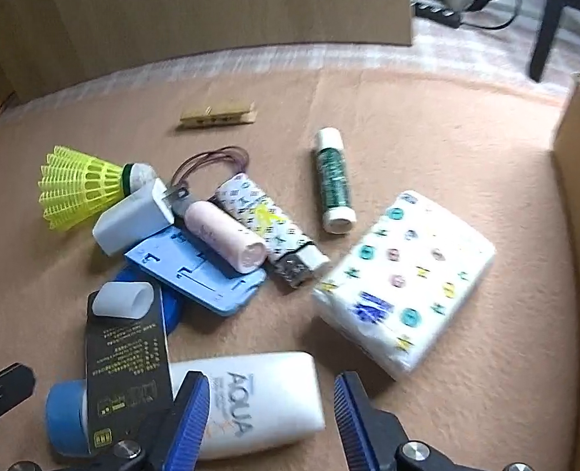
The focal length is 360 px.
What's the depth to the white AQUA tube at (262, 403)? Around 13.8 centimetres
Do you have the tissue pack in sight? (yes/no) Yes
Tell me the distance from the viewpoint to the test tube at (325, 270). Not in view
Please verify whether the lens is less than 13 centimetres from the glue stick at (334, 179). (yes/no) No
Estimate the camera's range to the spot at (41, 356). Around 19.5 centimetres
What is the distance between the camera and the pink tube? Around 18.2 centimetres
